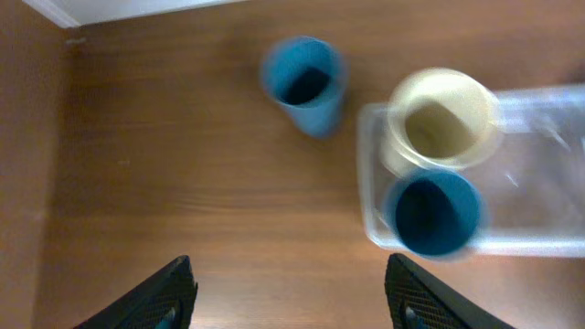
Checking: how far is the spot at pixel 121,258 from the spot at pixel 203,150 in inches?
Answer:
About 9.7in apart.
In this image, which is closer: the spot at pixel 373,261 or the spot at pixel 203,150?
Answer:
Pretty sure it's the spot at pixel 373,261.
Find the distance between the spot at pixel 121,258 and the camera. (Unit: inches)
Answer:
That's 21.1in.
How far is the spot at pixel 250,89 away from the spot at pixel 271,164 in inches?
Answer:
Just about 5.8in.
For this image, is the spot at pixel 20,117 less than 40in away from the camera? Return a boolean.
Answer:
true
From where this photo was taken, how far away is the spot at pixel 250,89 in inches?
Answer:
The depth is 21.6in.
